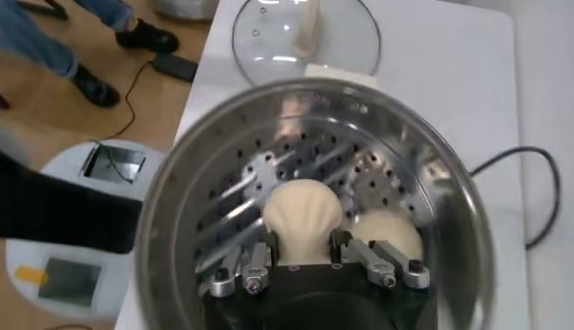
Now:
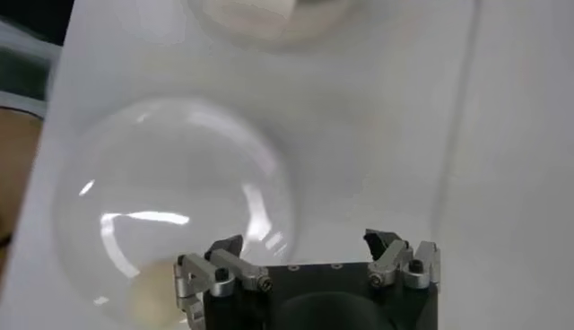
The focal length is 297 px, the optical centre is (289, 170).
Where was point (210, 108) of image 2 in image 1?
out of view
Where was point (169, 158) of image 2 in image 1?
out of view
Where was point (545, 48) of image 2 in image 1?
out of view
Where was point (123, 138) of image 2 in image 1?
out of view
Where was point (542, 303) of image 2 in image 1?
out of view
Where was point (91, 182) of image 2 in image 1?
out of view
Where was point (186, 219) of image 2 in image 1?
out of view
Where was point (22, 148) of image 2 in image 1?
out of view
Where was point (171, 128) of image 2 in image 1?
out of view
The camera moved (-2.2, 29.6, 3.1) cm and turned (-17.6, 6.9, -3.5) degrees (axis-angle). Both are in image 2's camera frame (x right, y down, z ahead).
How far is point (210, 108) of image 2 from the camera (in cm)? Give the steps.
Match in image 1: out of view, so can't triangulate
Estimated depth ≈ 42.4 cm
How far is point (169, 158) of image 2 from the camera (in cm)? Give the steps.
Match in image 1: out of view, so can't triangulate
Estimated depth ≈ 41.3 cm
